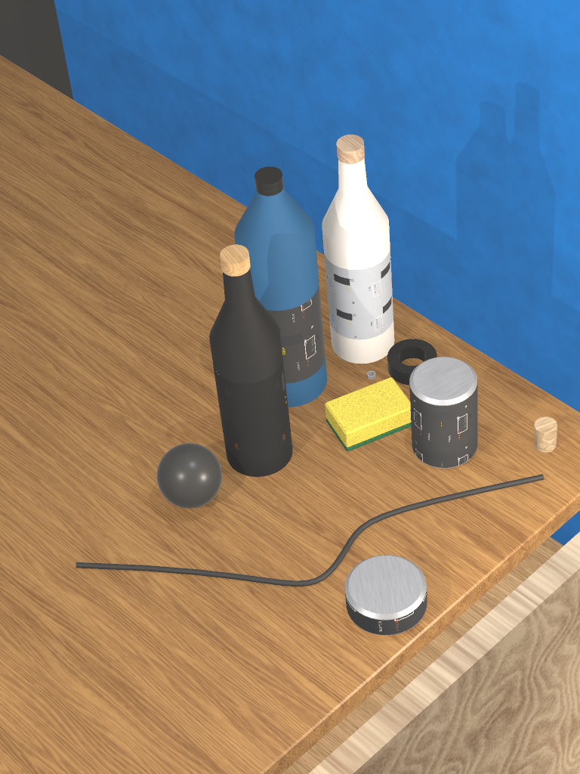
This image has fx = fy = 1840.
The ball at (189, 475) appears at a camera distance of 1.99 m.
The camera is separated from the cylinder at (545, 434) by 2.04 m.
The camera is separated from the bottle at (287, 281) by 2.00 m.
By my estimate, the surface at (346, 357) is 2.18 m from the camera.
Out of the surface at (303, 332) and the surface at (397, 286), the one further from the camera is the surface at (397, 286).
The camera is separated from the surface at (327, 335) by 2.22 m.
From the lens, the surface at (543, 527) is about 1.99 m away.
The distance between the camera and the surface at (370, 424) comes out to 2.07 m.
